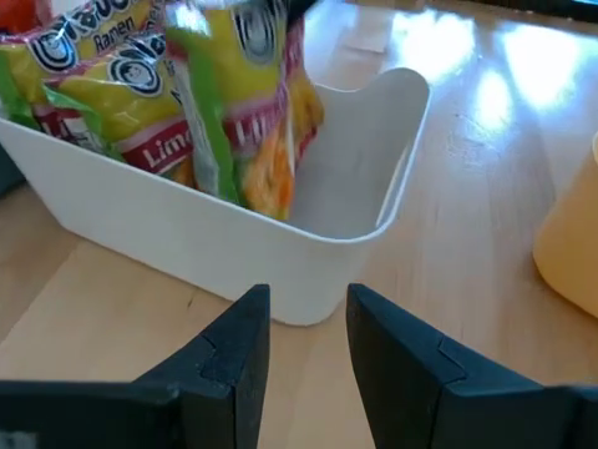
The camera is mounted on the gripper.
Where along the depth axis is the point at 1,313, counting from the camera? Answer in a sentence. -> Measured from the camera, the point at 1,313 is 18.8 cm away.
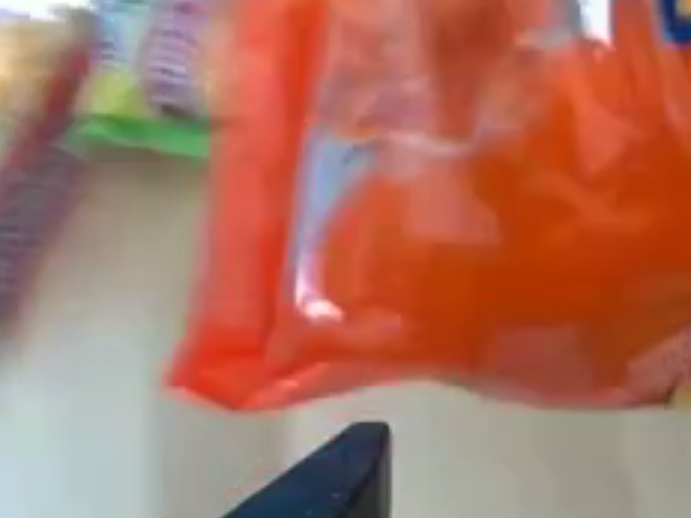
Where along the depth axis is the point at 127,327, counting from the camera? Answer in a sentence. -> Measured from the camera, the point at 127,327 is 31.2 cm away.
